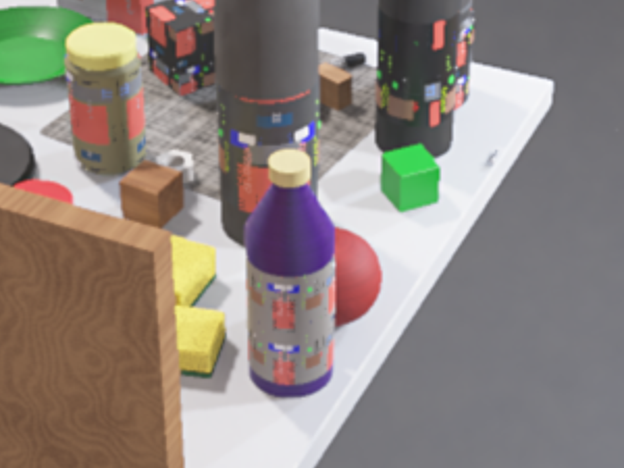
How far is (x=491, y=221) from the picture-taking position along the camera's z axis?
266.4 centimetres

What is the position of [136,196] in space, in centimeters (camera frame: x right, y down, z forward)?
(-15.6, -3.3, 149.6)

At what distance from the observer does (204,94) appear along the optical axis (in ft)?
5.551

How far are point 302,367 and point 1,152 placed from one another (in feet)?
1.407

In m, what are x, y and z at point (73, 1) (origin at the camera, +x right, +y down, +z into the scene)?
(-0.258, -0.253, 1.818)

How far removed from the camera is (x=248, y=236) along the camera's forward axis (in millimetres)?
1258

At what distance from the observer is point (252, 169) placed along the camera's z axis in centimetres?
143.1

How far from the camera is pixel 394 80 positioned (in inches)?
60.96

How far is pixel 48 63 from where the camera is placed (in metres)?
1.734

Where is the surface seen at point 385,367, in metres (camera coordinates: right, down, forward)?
(0.104, 0.188, 2.381)

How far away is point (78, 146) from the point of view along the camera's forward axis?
1.563 metres

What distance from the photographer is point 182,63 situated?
1.668 meters

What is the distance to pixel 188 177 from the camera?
1.564 meters
